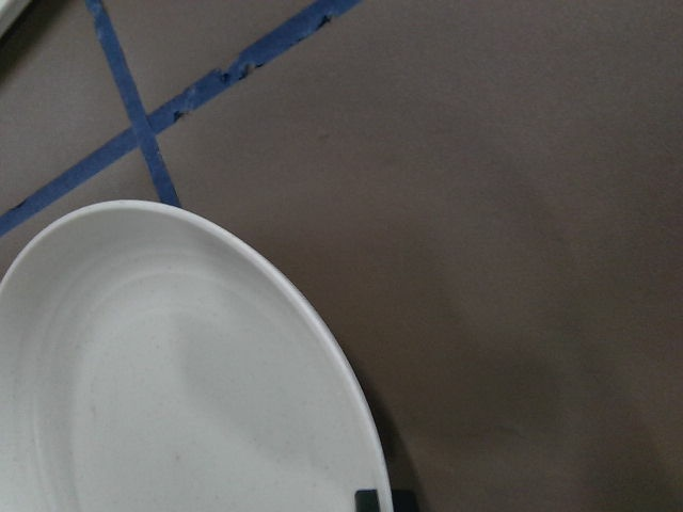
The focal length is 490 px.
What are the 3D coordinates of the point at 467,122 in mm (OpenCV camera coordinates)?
(41, -44, 163)

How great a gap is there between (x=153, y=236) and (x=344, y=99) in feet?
0.299

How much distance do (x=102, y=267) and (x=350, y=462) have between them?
0.130m

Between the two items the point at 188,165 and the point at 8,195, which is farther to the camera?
the point at 8,195

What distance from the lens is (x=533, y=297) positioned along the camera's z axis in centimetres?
16.1

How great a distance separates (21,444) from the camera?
0.237m

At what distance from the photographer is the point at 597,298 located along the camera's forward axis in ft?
0.505

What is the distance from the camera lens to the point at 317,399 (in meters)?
0.182

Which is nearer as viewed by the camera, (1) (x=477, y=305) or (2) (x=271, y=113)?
(1) (x=477, y=305)

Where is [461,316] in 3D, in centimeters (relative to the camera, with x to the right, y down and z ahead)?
(4.1, 2.1, 17.1)

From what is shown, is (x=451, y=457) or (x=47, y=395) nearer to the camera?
(x=451, y=457)

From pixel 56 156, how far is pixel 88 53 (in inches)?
2.06

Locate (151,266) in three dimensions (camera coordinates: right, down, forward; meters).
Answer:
(-0.080, 0.005, 0.205)

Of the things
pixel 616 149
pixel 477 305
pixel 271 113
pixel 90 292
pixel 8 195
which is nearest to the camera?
pixel 616 149

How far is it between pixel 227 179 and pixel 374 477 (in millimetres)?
126

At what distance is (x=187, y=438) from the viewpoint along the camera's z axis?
20.9 cm

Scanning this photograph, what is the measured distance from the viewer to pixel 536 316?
0.162 m

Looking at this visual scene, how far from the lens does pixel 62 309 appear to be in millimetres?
224

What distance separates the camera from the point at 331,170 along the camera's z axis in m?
0.184

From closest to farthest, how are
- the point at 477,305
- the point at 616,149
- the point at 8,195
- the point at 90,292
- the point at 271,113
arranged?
the point at 616,149 → the point at 477,305 → the point at 271,113 → the point at 90,292 → the point at 8,195

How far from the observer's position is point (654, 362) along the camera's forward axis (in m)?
0.150

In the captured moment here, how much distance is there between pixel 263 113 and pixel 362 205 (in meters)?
0.055

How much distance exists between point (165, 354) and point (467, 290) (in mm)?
130
